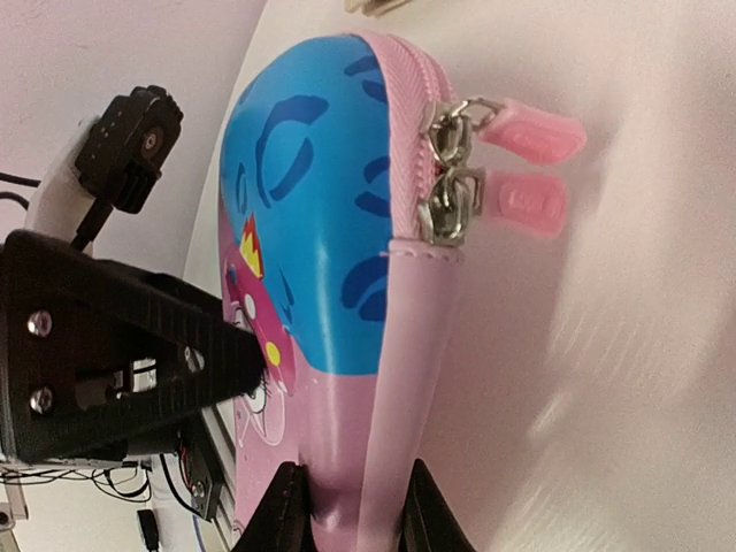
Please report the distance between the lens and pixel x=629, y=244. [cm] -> approximately 9.1 cm
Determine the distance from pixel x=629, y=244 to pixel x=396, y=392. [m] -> approximately 0.077 m
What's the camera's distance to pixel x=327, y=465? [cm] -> approximately 7.1 cm
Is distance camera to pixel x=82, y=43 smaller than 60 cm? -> yes
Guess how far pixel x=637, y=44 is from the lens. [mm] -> approximately 86 mm
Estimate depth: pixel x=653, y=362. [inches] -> approximately 3.2 in
